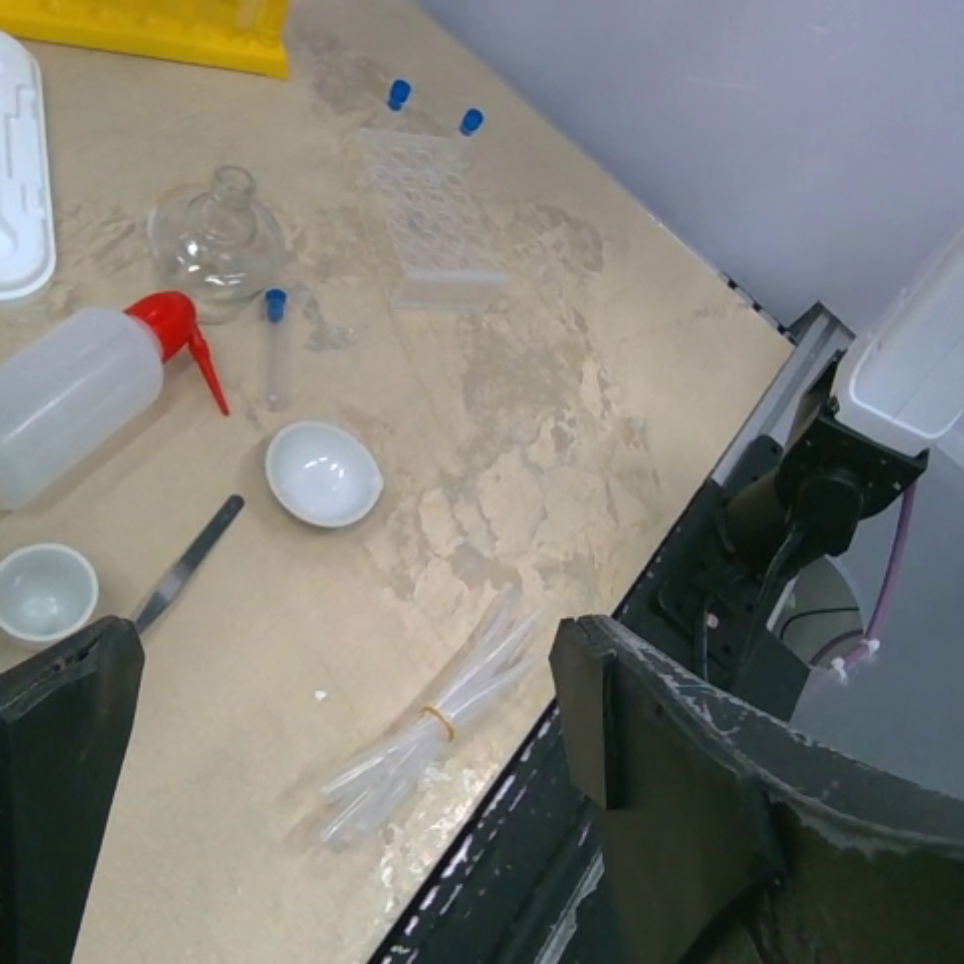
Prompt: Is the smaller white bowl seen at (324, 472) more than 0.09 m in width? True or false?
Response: false

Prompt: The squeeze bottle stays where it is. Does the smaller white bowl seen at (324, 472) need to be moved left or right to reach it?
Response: left

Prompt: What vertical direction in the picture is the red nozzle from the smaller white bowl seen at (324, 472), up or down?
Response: up

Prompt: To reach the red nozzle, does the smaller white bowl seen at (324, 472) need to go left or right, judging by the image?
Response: left

